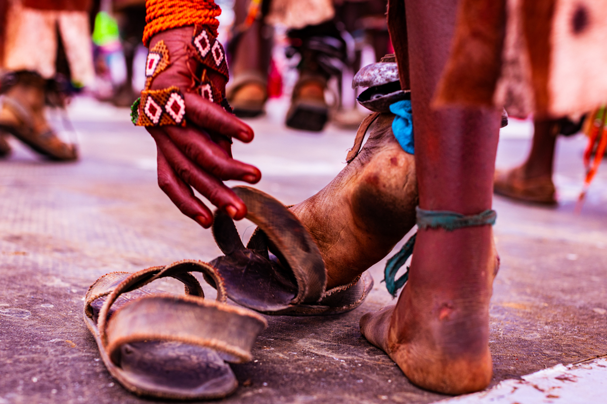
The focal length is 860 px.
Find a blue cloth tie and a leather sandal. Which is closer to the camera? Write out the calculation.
Blue cloth tie: pixel (403, 124), depth: about 90.4 cm
Leather sandal: pixel (169, 333), depth: about 78.7 cm
Depths: 78.7 < 90.4
Answer: leather sandal
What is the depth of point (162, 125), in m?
0.88
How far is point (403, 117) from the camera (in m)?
0.91
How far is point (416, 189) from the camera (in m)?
0.88
